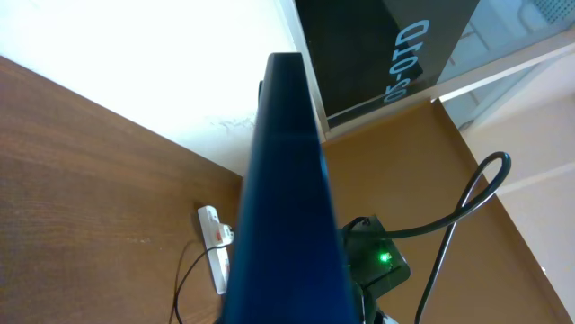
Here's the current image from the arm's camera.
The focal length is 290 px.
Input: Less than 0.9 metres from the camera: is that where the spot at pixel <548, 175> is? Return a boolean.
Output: false
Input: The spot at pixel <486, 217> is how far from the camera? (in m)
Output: roughly 0.927 metres
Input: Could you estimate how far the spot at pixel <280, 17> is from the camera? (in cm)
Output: roughly 48.7 centimetres
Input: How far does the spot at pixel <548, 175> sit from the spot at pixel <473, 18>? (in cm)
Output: roughly 188.2 centimetres
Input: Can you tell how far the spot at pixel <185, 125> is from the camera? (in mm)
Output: roughly 684 millimetres
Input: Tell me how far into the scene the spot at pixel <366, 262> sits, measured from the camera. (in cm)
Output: roughly 28.5 centimetres
